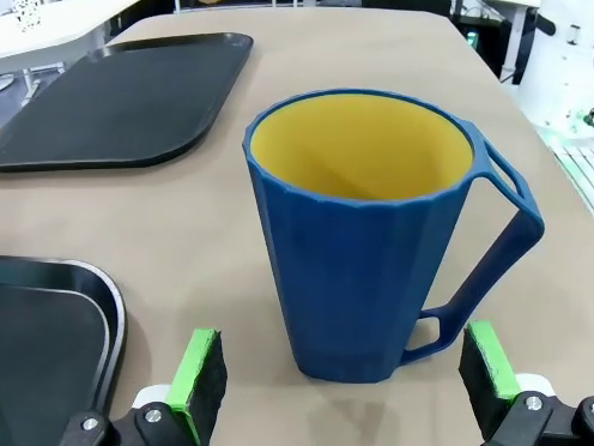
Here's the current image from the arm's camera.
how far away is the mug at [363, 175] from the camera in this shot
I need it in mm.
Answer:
approx. 188 millimeters
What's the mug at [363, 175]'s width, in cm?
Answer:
approx. 9.8 centimeters
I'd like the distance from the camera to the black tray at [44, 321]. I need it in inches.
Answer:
approx. 8.1 inches
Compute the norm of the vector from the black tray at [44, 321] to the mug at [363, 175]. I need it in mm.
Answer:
approx. 201 millimeters
